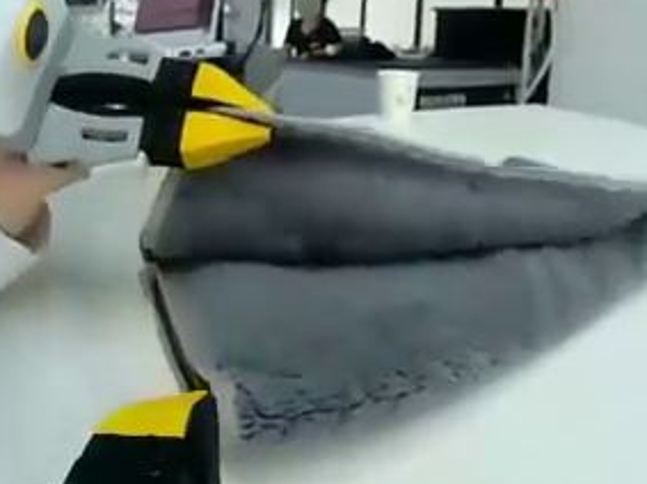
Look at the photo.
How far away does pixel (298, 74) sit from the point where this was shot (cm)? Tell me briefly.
Somewhere near 282.8 centimetres.
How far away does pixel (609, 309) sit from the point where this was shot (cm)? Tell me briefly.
Somewhere near 23.7 centimetres.
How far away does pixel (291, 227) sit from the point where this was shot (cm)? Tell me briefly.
Somewhere near 27.3 centimetres.
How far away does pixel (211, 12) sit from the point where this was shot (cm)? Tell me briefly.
Somewhere near 57.2 centimetres.
